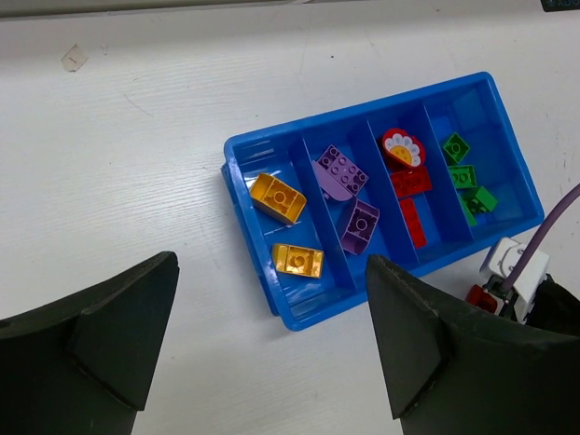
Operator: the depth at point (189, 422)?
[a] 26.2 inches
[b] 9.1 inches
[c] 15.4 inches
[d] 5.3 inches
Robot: c
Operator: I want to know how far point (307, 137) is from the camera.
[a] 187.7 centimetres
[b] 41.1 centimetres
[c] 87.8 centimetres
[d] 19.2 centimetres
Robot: b
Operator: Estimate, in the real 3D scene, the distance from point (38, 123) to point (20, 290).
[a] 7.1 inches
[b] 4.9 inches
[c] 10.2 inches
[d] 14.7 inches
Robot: a
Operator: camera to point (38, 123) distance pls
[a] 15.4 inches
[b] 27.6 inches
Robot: a
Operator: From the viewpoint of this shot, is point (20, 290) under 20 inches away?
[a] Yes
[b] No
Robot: a
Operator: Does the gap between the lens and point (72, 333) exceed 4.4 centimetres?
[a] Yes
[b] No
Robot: a
